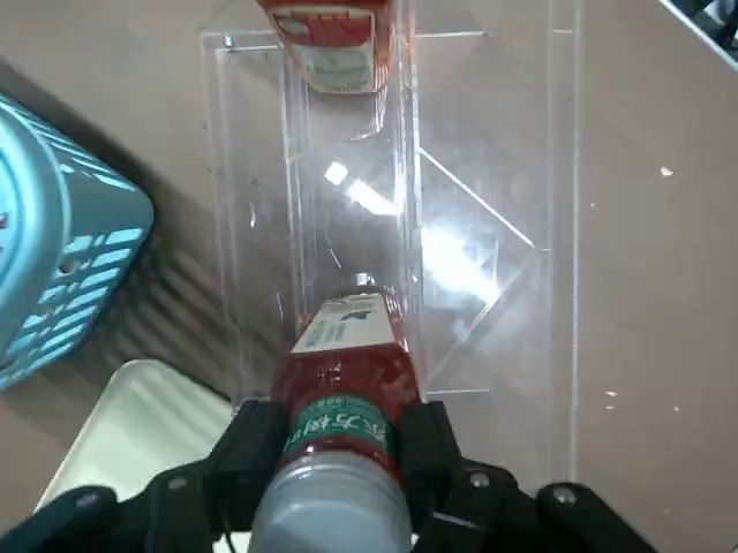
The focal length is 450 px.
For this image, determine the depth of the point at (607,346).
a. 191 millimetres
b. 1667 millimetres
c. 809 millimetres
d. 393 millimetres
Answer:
d
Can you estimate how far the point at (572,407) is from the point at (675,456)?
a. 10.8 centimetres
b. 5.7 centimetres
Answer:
a
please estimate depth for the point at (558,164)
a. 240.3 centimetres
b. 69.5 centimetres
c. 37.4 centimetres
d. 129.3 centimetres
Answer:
c
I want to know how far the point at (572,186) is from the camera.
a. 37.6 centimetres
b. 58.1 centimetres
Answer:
a
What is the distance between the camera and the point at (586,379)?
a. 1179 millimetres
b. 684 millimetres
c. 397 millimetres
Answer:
c
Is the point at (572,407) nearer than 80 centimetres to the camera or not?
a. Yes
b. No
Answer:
a
